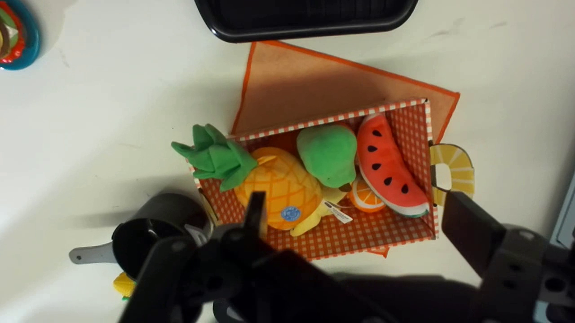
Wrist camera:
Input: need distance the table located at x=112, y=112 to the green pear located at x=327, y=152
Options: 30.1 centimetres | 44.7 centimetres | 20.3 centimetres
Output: 30.1 centimetres
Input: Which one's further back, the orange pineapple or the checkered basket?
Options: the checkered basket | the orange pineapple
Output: the checkered basket
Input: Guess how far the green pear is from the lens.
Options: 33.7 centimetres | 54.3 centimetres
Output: 33.7 centimetres
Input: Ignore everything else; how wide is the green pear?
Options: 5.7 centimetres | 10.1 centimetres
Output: 5.7 centimetres
